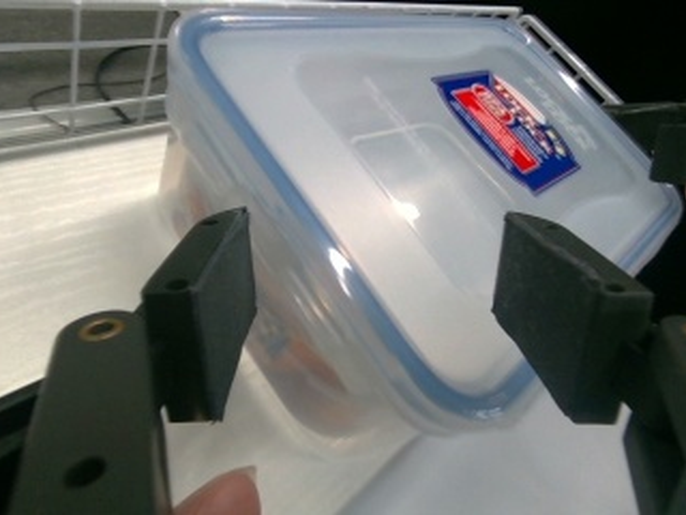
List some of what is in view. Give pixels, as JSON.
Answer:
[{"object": "box", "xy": [395, 181]}]

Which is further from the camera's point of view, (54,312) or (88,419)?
(54,312)

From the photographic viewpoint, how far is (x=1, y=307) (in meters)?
0.300

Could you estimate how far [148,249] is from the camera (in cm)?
36.8

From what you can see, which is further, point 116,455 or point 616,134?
point 616,134

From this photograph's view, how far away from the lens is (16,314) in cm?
30.1

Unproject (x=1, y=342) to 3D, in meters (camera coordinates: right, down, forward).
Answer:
(-0.213, 0.053, 0.289)

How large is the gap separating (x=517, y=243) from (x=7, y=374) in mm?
310

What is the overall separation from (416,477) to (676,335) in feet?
1.138

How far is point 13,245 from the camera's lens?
12.74 inches

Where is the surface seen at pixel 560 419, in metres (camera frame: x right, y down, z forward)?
(0.224, 0.167, 0.475)

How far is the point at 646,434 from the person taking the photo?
7.0 centimetres

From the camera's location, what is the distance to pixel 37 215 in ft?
1.123

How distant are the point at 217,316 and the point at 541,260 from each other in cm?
6.2

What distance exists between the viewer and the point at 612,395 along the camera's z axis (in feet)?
0.259

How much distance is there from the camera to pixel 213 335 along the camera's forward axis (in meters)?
0.084

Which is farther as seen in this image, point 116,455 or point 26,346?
point 26,346
